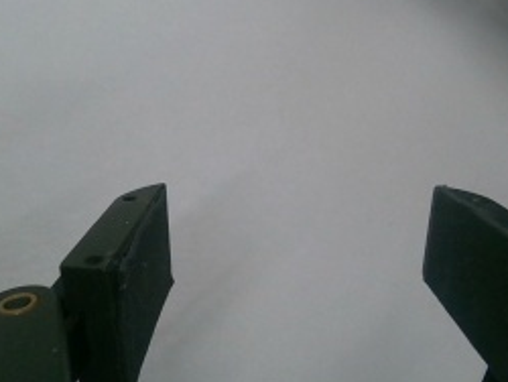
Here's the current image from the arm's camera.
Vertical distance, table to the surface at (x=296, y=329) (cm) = 0.0
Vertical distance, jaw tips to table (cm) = 6.3
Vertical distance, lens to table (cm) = 15.2
